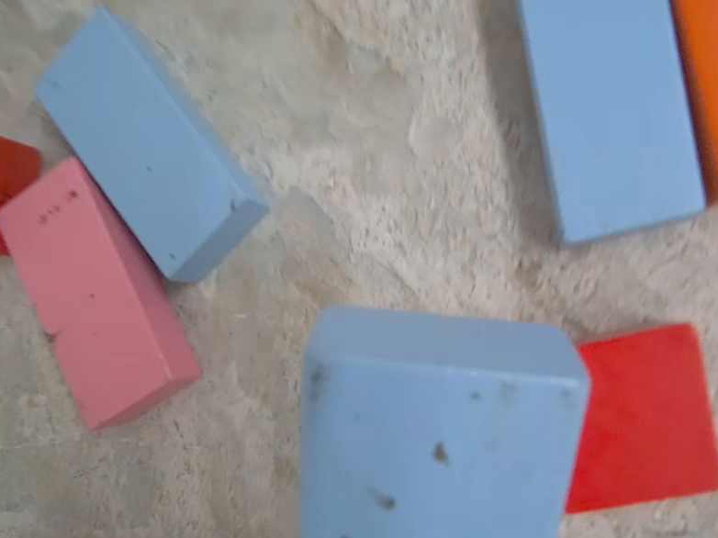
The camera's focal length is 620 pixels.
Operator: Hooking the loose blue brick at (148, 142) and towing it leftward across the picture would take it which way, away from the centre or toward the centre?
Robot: Away from the centre.
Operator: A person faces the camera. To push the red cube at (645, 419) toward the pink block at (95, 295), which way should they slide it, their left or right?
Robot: Right.
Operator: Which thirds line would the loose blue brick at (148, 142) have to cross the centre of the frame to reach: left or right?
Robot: Right.
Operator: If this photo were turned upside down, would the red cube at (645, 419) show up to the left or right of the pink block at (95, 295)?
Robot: Left.
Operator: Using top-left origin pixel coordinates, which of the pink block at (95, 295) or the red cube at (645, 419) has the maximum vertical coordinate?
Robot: The red cube.
